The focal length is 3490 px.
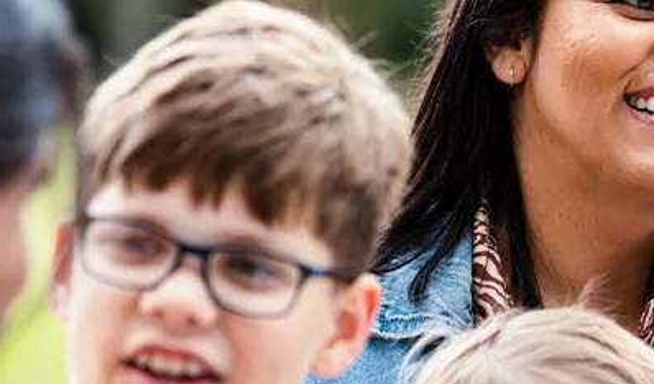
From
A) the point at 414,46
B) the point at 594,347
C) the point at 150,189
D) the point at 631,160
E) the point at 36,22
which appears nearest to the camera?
the point at 36,22

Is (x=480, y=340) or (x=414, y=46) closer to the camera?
(x=480, y=340)

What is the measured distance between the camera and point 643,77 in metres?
5.98

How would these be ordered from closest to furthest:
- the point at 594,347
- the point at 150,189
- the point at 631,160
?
the point at 150,189
the point at 594,347
the point at 631,160

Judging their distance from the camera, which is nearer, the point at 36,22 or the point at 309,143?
the point at 36,22

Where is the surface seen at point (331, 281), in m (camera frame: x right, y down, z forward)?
(0.01, 0.11, 4.26)

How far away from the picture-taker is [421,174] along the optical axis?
647 cm

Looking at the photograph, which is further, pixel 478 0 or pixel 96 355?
pixel 478 0

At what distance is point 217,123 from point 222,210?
0.10 meters

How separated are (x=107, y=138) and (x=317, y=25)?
52 centimetres

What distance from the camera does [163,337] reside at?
159 inches

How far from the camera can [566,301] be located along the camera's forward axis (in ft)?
20.8

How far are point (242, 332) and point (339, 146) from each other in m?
0.29

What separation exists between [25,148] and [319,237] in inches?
33.3

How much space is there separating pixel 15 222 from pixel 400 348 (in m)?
2.45

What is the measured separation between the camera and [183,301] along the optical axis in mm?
4000

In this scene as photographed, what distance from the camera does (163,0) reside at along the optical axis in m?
66.6

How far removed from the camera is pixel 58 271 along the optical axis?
4.32 metres

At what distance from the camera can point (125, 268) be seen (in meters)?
4.08

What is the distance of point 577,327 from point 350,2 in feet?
208

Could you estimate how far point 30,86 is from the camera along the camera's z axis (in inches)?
134

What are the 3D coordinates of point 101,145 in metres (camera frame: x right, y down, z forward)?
(-0.27, -0.06, 4.16)

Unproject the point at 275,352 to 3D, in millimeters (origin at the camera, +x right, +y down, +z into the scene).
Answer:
(-62, 191, 4161)
